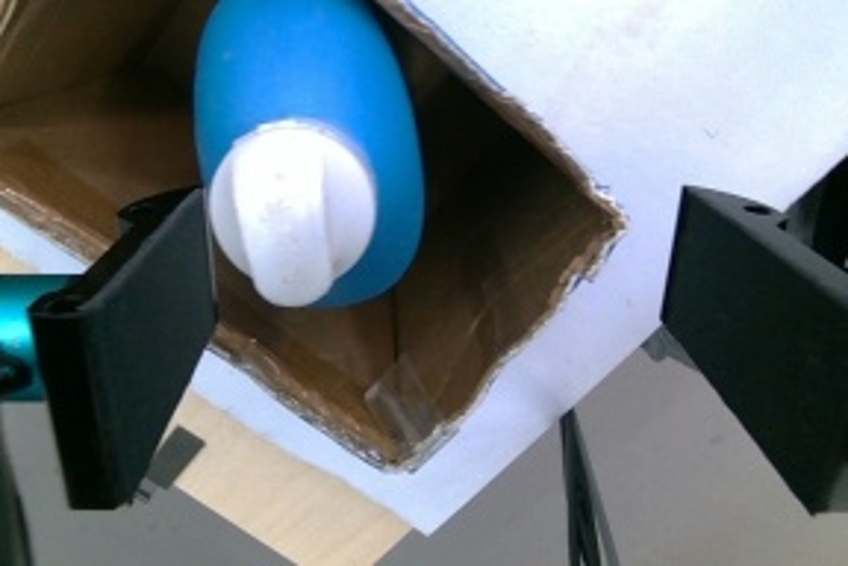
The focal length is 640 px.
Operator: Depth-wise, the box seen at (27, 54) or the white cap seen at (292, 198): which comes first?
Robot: The white cap
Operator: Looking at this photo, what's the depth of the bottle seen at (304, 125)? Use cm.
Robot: About 12.3 centimetres
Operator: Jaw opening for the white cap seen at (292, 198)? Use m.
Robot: About 0.032 metres
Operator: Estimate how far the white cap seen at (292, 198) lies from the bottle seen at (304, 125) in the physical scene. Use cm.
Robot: About 1.6 centimetres
